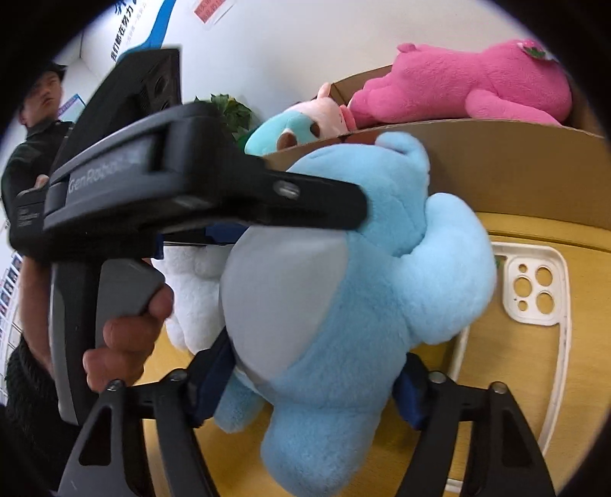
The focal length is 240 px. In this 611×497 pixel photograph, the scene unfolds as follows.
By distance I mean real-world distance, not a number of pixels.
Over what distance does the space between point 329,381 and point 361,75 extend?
1.678 ft

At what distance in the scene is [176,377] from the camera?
0.075 metres

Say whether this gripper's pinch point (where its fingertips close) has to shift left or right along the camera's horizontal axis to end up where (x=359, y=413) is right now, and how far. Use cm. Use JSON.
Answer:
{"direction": "right", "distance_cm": 1.9}

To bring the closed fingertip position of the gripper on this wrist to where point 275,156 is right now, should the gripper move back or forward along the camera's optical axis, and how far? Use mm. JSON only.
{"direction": "forward", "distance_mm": 87}

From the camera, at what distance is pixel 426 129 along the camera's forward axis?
0.401 feet

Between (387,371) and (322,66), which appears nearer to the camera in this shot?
(387,371)

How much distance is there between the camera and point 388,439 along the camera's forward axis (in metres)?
0.095

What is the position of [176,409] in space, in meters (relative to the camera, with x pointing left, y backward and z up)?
(0.045, -0.058, -0.051)

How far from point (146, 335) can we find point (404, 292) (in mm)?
136

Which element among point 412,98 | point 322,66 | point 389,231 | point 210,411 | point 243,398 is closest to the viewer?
point 210,411

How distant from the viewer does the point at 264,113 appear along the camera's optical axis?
1038 mm

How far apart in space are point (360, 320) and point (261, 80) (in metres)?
1.217

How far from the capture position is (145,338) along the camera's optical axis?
0.341 feet

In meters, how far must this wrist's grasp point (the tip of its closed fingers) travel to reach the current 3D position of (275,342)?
0.043

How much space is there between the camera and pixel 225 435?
14.0cm

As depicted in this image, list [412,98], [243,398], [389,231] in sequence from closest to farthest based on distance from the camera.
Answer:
1. [389,231]
2. [243,398]
3. [412,98]

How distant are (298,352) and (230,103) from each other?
1.311 metres

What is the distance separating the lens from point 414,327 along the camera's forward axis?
0.085 m

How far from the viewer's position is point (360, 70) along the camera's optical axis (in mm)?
661

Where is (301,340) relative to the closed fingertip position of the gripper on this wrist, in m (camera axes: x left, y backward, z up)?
(0.004, 0.046, 0.007)

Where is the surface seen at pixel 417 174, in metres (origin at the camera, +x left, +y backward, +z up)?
(-0.058, -0.108, 0.047)

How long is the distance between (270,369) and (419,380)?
60 mm

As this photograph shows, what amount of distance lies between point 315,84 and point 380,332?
3.540ft

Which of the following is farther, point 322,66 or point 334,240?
point 322,66

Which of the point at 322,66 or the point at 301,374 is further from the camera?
the point at 322,66

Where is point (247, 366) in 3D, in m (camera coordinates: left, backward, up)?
(0.028, -0.095, -0.047)

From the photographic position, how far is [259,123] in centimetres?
111.3
